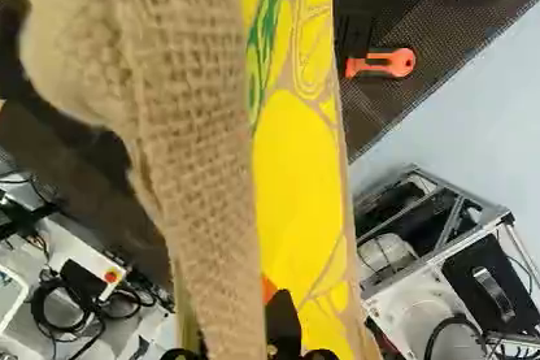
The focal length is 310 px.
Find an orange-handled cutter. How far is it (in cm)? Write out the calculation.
Pixel: (390, 64)
Edges: (347, 63), (414, 63)
Apparent size = 414 − 347 = 67 px
Physical size ≈ 9.9 cm
Depth = focal length × physical size / apparent size = 310 × 9.9 / 67 = 45.8 cm
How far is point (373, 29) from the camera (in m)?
0.446
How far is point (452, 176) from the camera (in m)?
1.119
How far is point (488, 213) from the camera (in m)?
0.655
